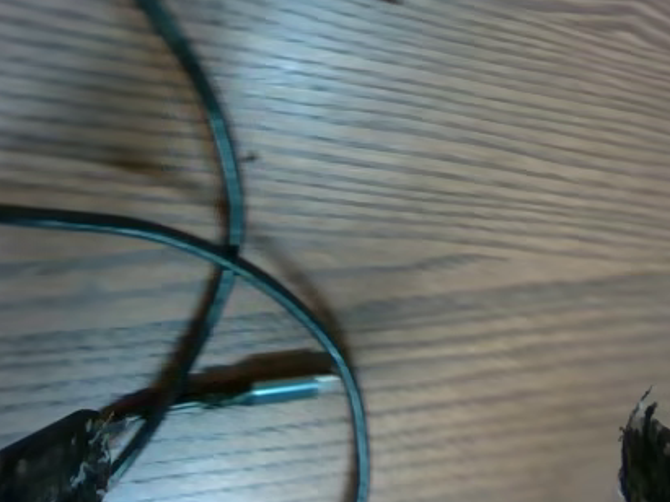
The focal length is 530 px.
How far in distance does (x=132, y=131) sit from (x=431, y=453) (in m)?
0.151

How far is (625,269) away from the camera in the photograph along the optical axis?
0.198 meters

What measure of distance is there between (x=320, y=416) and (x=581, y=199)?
0.120 metres

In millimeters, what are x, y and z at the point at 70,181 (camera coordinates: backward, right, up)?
(-144, -69, 18)

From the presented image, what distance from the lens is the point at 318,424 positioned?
0.182 meters

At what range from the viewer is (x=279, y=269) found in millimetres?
165

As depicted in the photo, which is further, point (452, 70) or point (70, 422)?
point (452, 70)

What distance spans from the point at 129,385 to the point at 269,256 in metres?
0.057

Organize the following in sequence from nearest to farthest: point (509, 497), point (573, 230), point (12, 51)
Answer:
point (12, 51) < point (573, 230) < point (509, 497)

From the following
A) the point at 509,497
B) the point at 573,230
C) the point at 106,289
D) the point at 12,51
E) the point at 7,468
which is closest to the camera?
the point at 7,468

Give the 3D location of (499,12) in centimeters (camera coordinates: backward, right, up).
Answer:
(-15.9, 5.1, 7.3)

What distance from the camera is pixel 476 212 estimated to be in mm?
176

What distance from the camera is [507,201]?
0.177 meters

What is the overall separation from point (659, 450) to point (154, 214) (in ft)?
0.431

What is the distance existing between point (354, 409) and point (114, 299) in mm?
85

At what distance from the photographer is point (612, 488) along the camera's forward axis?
0.751 feet

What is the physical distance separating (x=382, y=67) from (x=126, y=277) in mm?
96

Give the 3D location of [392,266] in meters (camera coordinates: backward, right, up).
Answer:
(-0.173, 0.019, -0.005)

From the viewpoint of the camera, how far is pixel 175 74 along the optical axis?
0.143 m

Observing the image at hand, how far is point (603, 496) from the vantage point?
22.9 cm

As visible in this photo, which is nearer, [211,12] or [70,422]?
[70,422]

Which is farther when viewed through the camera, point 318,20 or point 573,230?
point 573,230

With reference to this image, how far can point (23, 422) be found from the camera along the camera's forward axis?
0.520 ft
